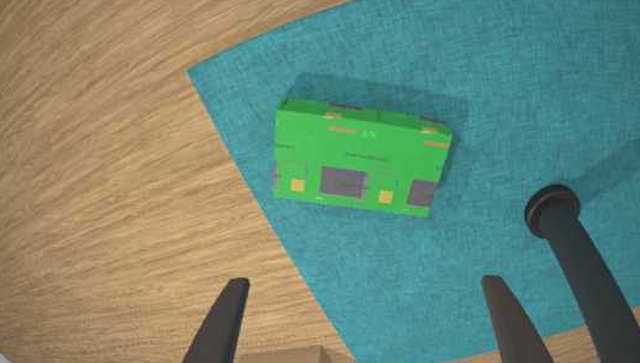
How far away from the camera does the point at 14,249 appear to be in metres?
1.73

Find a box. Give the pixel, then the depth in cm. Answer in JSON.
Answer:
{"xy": [358, 157], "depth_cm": 43.0}

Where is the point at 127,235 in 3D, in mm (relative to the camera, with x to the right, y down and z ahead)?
(-874, 223, 1539)

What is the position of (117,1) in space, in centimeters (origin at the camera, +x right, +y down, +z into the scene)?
(-65.8, -58.8, 100.7)

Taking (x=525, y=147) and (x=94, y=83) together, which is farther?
(x=94, y=83)

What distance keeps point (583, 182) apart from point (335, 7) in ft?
1.37

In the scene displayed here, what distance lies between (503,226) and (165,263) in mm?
1510

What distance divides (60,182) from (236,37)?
1.06 metres

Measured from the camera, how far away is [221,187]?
1.35m

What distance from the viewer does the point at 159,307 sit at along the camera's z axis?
1805 millimetres

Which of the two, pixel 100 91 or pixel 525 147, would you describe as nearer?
pixel 525 147

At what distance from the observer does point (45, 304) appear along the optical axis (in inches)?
78.56

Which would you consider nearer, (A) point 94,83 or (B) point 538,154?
(B) point 538,154

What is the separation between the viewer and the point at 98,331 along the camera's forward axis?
6.763 ft

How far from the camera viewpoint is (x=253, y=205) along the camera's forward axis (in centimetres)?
138.6

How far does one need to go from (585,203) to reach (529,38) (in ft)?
0.92

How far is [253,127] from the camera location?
468 mm

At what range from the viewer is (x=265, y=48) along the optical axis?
413mm
